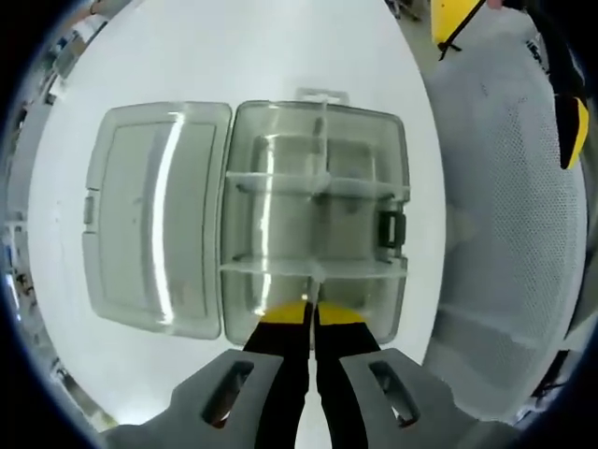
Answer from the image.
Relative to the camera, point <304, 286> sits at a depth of 0.155 meters.
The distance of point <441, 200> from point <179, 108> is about 0.249 meters.
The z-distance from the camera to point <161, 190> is 0.108 meters.
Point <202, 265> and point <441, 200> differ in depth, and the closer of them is point <202, 265>.
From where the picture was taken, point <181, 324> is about 0.104 meters away.
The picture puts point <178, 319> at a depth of 0.105 meters.
